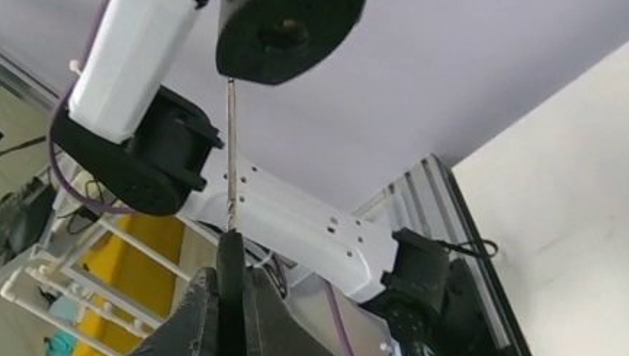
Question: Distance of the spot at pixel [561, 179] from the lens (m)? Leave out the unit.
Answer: 0.711

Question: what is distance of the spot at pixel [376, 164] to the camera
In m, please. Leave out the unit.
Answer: 0.924

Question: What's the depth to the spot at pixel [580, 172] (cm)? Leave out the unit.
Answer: 70.2

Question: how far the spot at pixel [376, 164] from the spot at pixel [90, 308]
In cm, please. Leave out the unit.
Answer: 191.3

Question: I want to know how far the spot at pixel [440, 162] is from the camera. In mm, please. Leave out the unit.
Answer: 927

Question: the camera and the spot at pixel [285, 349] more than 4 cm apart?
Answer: yes

